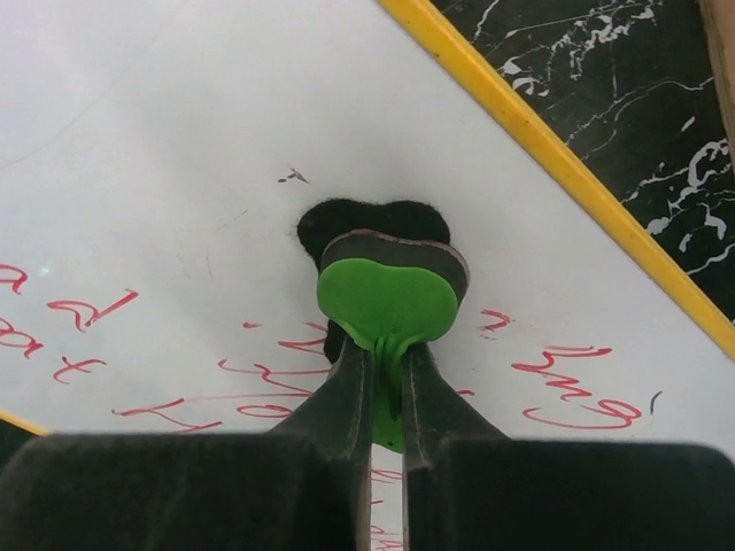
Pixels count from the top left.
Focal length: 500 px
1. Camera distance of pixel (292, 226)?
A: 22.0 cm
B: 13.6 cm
B
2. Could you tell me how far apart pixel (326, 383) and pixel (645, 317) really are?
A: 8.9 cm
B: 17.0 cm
A
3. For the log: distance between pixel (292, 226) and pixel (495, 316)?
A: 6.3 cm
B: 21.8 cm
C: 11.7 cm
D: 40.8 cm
A
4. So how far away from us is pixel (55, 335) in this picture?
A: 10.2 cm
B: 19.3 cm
B
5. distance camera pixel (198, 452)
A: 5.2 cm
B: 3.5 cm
B
